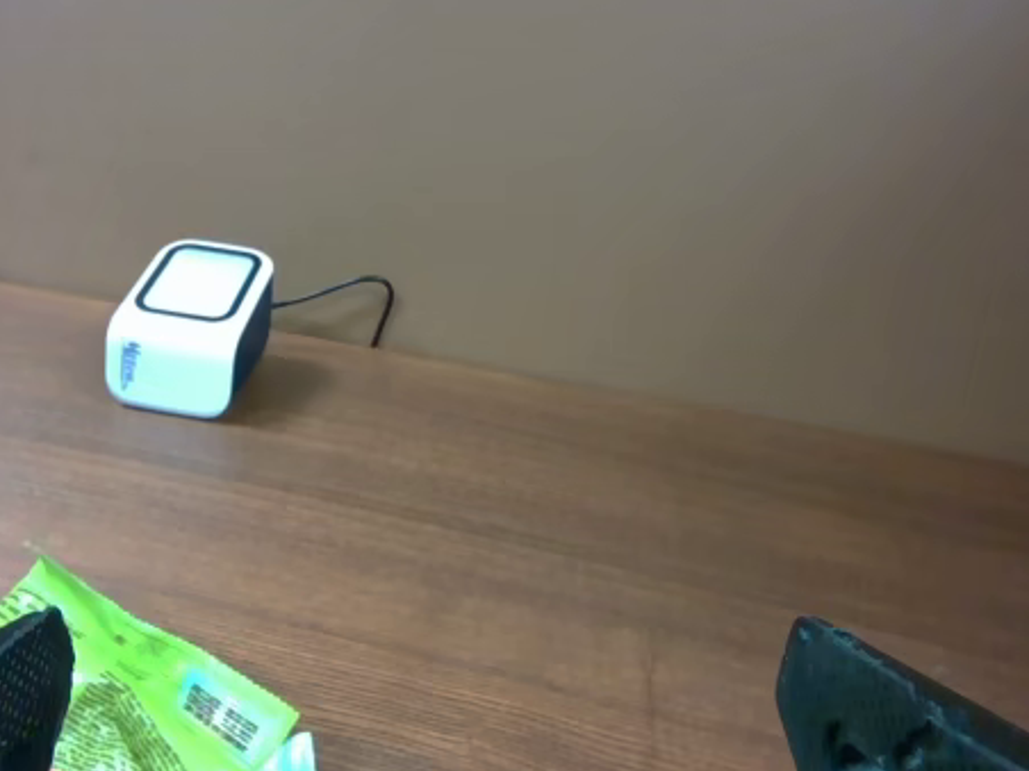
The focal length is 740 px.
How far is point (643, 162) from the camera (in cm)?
54.8
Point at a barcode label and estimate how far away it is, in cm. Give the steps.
Pixel: (217, 713)
Edges: (185, 689), (254, 741)
Size in pixels = √((254 − 185)² + (741 − 689)²) = 86 px
Physical size ≈ 3.2 cm
Depth = focal length × physical size ÷ size in pixels = 740 × 3.2 ÷ 86 = 27.5 cm
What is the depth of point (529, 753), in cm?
29.6
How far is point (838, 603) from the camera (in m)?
0.405
